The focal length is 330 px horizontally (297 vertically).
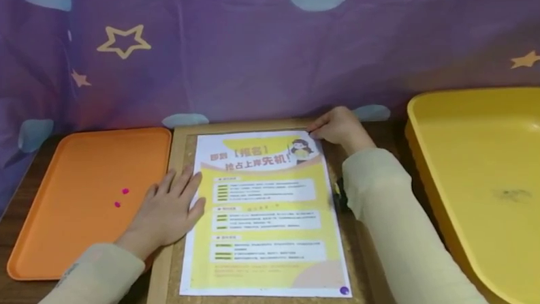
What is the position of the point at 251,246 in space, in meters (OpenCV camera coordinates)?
(-0.024, 0.142, 0.448)

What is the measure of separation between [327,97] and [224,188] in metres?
0.23

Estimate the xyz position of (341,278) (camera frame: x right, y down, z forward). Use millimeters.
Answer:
(87, 173, 423)

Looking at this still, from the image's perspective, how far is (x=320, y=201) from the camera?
0.50 metres

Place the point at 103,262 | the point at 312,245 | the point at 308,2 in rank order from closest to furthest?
the point at 103,262
the point at 308,2
the point at 312,245

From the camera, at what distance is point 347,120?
0.49m

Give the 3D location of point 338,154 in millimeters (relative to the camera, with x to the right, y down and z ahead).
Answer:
(106, 5, 548)

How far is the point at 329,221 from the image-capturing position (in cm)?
47.4

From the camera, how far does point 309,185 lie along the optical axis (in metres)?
0.52

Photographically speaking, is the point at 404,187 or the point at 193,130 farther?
the point at 193,130

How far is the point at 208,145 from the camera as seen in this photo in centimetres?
57.3

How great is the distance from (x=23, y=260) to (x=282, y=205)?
1.272 ft

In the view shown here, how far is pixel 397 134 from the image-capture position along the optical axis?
0.59 m

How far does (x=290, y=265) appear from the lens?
43.4 cm

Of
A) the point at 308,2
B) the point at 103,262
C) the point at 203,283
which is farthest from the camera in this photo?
the point at 203,283

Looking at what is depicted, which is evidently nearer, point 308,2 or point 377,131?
point 308,2

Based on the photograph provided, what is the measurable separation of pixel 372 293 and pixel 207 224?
229mm

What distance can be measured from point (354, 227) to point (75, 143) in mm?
499

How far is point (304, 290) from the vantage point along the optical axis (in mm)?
410

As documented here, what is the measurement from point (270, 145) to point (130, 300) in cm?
33.0

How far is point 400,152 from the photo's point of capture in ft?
1.90

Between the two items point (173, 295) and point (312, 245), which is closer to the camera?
point (173, 295)

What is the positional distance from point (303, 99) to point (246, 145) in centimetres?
12.6
